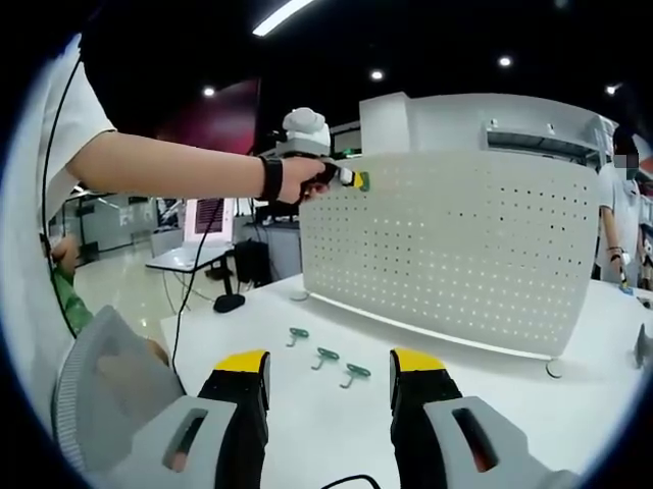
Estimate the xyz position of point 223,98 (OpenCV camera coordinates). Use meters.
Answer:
(-0.399, -0.580, 0.586)

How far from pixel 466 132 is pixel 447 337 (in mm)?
2703

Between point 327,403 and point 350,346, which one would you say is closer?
point 327,403

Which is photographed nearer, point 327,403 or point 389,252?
point 327,403

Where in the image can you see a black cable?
(345, 480)

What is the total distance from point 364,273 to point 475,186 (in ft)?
1.00

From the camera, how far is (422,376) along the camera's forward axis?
75mm

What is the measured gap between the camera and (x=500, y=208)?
0.27m

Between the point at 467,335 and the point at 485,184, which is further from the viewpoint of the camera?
the point at 467,335

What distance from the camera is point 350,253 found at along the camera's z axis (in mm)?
509

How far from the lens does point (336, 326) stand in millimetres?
469

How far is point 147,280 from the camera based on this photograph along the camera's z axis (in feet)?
8.95

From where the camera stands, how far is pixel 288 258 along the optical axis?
2477mm

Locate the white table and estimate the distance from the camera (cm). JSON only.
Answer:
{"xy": [306, 418], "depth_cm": 22.9}

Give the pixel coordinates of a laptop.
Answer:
[205,219]

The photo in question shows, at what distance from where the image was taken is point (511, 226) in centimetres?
26.5

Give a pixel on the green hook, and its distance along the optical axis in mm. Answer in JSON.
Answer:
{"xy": [365, 180], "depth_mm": 440}

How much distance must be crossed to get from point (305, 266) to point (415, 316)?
340 millimetres

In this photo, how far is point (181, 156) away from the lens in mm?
179

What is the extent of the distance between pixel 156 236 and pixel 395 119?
419.3 centimetres

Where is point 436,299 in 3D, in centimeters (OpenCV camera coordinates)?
(21.2, 9.4, 38.7)
